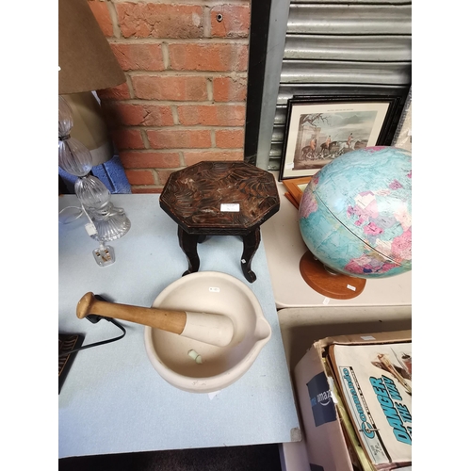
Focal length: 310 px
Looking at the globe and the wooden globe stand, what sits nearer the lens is the globe.
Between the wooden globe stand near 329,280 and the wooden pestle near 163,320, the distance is 441 millimeters.
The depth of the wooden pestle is 588 millimeters.
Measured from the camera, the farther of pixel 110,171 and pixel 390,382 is pixel 110,171.
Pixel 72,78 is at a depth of 543 millimeters.
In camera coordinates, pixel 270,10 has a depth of 802 millimeters.
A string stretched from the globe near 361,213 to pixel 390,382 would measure 309 millimeters.
